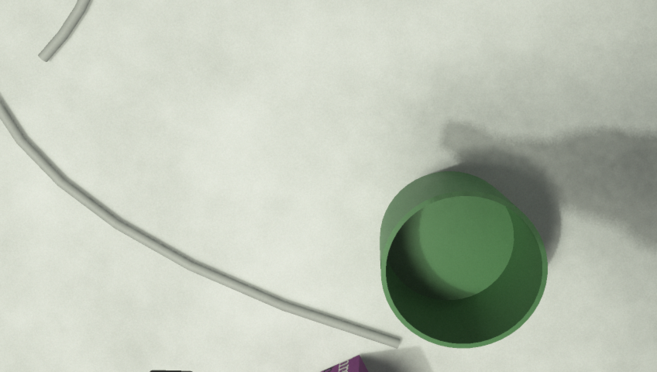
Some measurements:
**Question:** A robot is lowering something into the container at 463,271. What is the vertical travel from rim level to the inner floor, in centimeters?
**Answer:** 5.3cm

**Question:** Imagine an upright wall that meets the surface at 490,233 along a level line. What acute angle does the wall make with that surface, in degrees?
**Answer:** 90 deg

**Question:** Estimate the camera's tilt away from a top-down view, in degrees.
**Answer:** 12 deg

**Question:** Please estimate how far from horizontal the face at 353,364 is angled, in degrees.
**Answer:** 90 deg

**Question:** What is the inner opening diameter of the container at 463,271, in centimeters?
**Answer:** 7.1cm

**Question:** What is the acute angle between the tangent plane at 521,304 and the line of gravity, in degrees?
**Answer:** 0 deg

